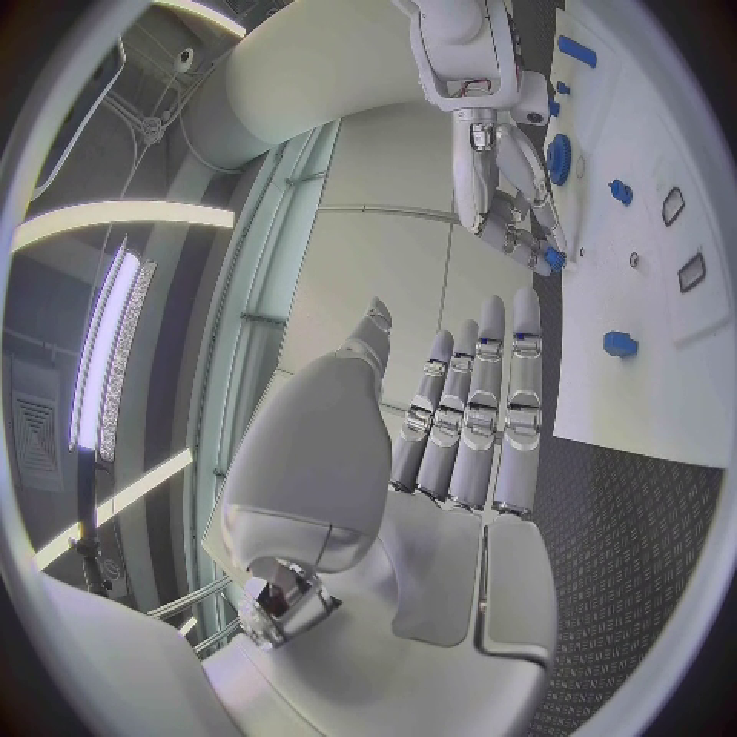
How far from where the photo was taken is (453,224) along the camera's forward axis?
0.971 m

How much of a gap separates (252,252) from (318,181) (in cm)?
93.8

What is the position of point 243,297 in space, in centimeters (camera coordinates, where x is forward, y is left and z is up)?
(196.9, 140.5, 65.8)

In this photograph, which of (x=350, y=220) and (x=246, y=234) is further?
(x=246, y=234)

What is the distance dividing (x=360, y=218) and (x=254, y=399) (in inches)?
66.21

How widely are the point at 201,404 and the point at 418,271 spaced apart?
2256 millimetres

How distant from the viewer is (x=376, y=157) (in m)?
1.098

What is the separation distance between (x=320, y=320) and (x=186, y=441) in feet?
5.702

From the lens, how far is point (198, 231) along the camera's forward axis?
5.126ft

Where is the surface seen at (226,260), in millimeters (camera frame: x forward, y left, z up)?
(1637, 1422, 876)

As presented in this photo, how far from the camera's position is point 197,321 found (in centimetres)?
162.1

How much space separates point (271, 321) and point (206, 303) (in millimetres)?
676

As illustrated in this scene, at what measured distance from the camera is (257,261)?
79.16 inches

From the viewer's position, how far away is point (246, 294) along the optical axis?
198.9 cm

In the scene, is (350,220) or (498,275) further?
(350,220)

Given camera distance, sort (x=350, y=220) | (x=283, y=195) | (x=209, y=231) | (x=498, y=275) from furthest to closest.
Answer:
1. (x=283, y=195)
2. (x=209, y=231)
3. (x=350, y=220)
4. (x=498, y=275)

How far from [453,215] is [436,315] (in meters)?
0.466

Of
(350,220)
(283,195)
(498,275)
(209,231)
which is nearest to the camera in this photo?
(498,275)

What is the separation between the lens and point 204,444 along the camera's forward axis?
182.4cm

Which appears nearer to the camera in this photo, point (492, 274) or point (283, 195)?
point (492, 274)

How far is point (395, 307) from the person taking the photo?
1.058m

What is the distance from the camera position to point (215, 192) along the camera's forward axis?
1.610 metres

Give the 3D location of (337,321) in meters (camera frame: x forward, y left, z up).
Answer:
(1.147, 0.200, 0.228)
